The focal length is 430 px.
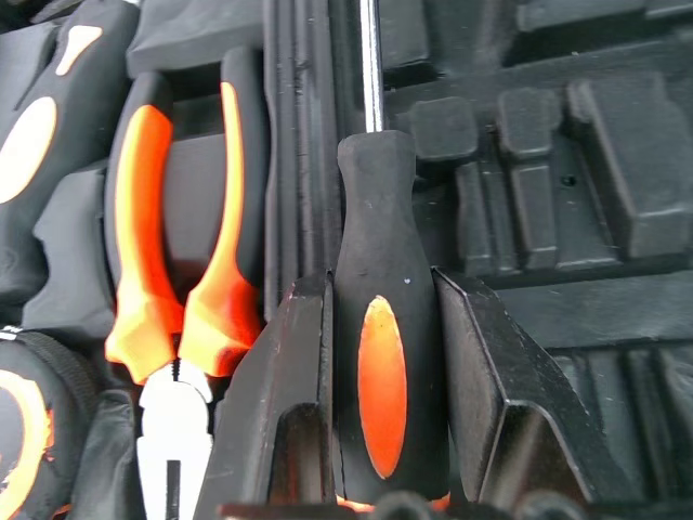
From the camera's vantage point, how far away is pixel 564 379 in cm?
6.1

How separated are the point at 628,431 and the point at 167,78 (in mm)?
171

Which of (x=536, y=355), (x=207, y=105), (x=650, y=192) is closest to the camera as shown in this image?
(x=536, y=355)

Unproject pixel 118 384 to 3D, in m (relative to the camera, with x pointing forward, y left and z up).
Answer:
(0.119, 0.064, -0.034)

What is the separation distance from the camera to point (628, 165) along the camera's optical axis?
0.10m

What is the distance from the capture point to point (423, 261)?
0.274 feet

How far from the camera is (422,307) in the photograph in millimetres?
79

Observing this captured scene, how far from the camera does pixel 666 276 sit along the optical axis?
103 mm

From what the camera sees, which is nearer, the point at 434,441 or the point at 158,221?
the point at 434,441

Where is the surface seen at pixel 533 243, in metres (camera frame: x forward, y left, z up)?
(0.105, -0.046, 0.004)

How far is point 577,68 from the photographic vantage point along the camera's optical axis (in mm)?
126

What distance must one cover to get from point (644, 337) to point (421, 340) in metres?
0.06

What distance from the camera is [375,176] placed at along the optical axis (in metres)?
0.09

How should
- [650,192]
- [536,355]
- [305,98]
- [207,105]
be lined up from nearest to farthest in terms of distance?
[536,355] < [650,192] < [305,98] < [207,105]

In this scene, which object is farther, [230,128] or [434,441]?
[230,128]

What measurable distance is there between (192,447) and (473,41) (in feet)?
0.46

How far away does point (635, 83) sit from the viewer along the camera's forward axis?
0.11 meters

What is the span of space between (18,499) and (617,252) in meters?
0.16

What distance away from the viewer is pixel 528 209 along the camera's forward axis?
106 millimetres

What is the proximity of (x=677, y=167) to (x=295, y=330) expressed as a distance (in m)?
0.10

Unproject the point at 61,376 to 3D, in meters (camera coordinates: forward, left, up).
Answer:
(0.116, 0.079, -0.032)

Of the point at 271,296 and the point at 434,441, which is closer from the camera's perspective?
the point at 434,441

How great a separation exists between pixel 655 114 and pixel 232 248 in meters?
0.11
